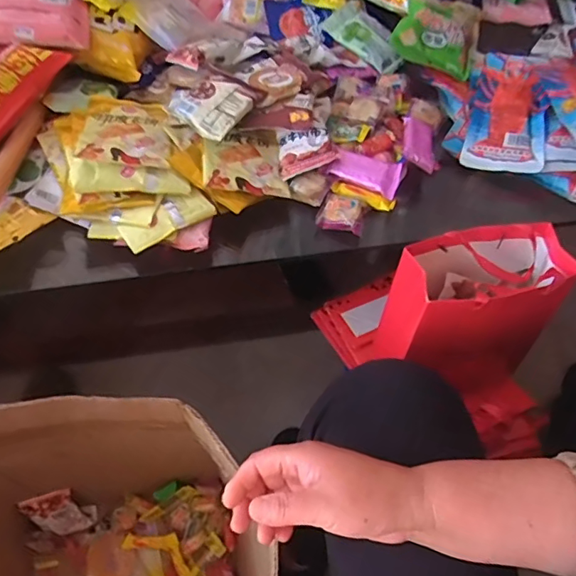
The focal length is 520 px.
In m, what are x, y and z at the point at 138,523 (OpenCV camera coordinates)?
(-0.249, 0.392, 0.861)

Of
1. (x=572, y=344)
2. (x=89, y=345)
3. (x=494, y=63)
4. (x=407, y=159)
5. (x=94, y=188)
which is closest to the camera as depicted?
(x=94, y=188)

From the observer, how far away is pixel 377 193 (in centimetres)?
63.3

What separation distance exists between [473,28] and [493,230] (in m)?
0.359

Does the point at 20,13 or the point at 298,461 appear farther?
the point at 20,13

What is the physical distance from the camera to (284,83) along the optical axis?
676 millimetres

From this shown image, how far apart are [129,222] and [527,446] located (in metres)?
0.591

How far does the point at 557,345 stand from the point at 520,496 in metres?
1.009

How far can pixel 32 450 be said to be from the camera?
2.218 ft

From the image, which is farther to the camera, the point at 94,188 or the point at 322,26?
the point at 322,26

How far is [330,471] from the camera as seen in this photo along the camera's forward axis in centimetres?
38.4

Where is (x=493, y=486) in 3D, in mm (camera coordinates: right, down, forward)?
(147, 142, 376)

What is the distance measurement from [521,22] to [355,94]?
319 mm

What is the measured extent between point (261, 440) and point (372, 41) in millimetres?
766

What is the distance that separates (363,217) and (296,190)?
8.7cm

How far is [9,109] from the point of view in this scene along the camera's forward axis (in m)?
0.616

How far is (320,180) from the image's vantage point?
0.642 m

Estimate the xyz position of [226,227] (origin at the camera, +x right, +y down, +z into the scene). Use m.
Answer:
(-0.077, -0.076, 0.647)

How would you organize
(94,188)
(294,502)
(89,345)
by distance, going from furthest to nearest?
1. (89,345)
2. (94,188)
3. (294,502)

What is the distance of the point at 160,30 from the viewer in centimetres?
73.9

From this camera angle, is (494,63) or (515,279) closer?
(515,279)

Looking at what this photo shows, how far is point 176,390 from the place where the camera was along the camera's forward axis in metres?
1.046

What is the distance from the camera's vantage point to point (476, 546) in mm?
375
